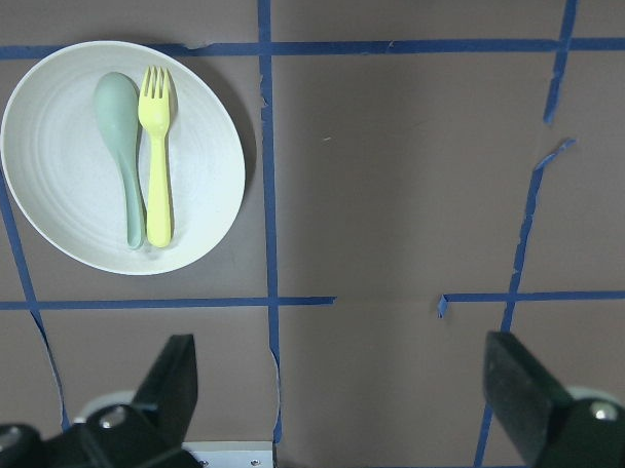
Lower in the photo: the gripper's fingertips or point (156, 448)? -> point (156, 448)
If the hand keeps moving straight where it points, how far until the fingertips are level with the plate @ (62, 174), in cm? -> 26.7
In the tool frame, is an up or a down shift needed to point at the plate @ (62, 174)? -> up
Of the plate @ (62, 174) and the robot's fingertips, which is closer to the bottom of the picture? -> the robot's fingertips
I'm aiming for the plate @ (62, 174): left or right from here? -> left
